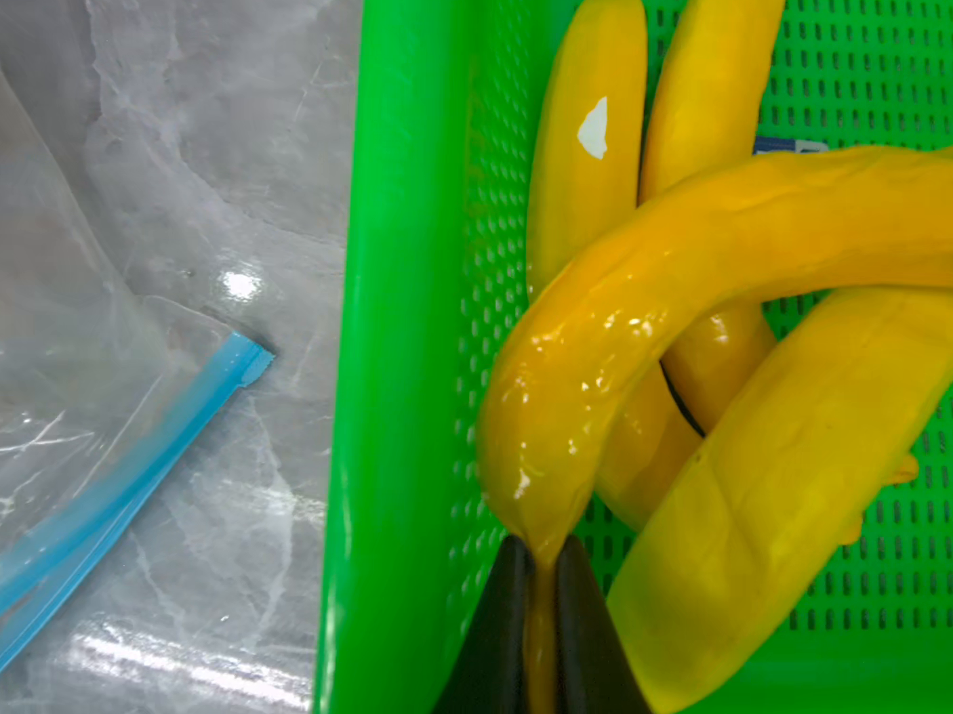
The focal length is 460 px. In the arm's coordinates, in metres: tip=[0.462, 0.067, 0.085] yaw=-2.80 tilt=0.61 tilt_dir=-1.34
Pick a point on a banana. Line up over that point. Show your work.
Banana: pixel (821, 234)
Going straight down, the gripper lands at: (529, 480)
Gap right in the picture: about 0.059 m
Gap up in the picture: about 0.065 m
Picture right, in the arm's axes = (cos(yaw), sin(yaw)) = (cos(-2.80), sin(-2.80)) = (-0.942, -0.335)
Picture up, in the arm's axes = (-sin(yaw), cos(yaw)) = (0.335, -0.942)
Move = gap right * picture right + gap up * picture up = 0.059 * (-0.942, -0.335) + 0.065 * (0.335, -0.942) = (-0.034, -0.081) m
Target = tip + move = (0.462, 0.067) + (-0.034, -0.081) = (0.428, -0.014) m
Length of the move = sqrt((-0.034)^2 + (-0.081)^2) = 0.088 m
Already lined up (within 0.02 m)? 0.088 >= 0.02, so no
